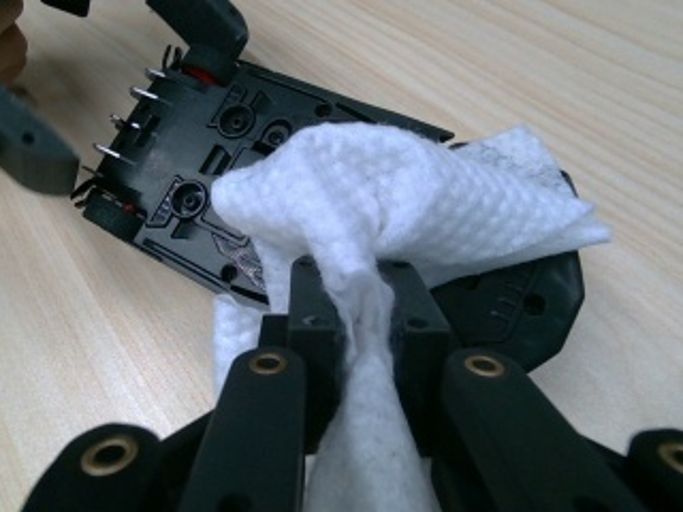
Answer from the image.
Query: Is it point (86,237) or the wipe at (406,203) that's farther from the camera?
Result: point (86,237)
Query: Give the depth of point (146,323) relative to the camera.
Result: 14.6 cm
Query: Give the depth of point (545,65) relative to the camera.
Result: 19.0 cm
